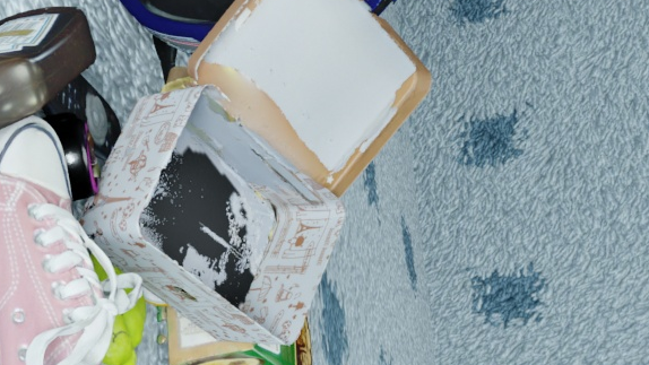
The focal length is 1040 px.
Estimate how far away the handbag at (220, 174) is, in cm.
92.7
